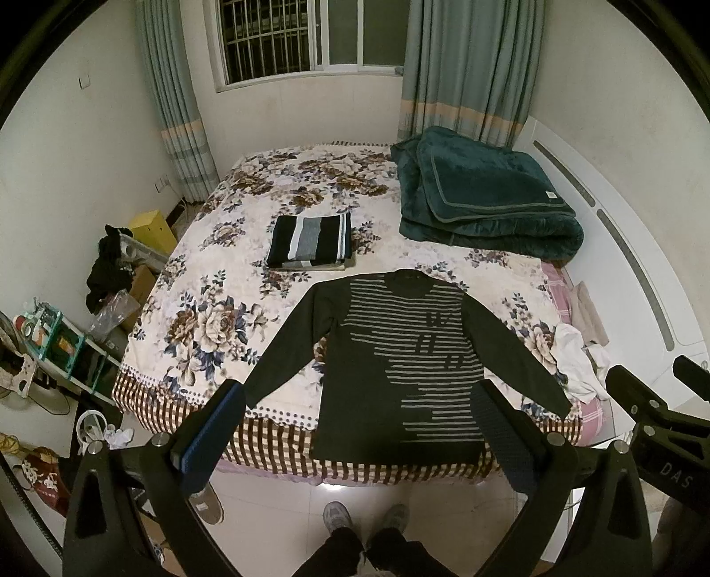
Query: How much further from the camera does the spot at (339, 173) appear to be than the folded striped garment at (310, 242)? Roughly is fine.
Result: Around 40 centimetres deeper.
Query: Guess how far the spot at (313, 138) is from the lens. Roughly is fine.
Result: Around 166 centimetres.
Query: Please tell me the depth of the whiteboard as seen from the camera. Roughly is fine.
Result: This photo doesn't show any whiteboard.
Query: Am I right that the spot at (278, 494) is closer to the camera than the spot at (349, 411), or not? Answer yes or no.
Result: No.
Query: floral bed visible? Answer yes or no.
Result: Yes.
